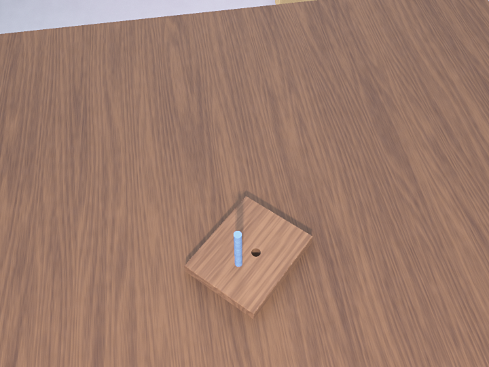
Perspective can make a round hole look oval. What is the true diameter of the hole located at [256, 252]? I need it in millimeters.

8

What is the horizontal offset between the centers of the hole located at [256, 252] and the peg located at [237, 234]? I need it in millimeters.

17

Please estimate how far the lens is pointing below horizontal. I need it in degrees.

54

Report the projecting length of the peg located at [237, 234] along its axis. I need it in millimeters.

46

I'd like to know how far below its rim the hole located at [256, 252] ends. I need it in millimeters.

8

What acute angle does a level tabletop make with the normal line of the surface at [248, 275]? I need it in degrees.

90

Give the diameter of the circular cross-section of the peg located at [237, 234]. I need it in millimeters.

6

